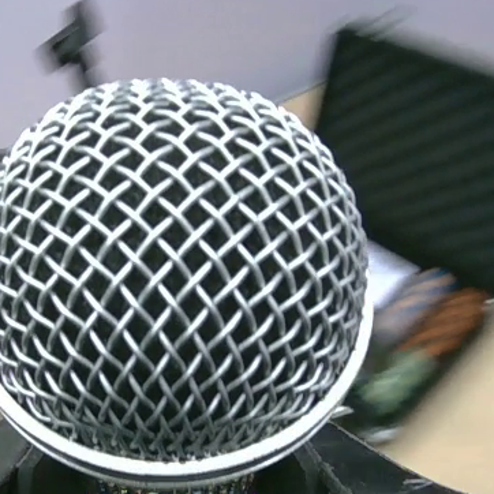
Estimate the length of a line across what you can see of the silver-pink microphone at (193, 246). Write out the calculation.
Physical size ≈ 5.6 cm
Edges: (58, 459), (281, 108)
Apparent size = sqrt((281 - 58)^2 + (459 - 108)^2) = 416 px
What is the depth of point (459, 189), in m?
0.627
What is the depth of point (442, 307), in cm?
63.0
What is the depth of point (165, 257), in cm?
6.9
